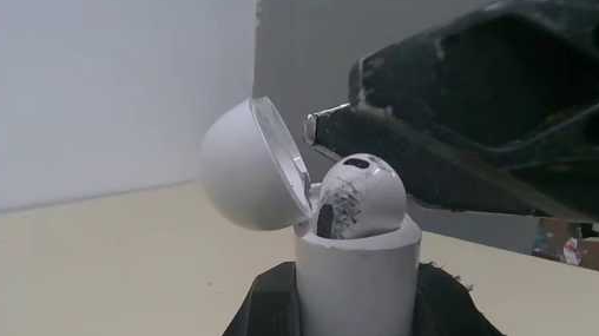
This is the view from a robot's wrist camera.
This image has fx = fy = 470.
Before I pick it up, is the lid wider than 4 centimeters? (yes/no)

No.

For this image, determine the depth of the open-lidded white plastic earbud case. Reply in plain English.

It's roughly 6.7 centimeters from the lens.

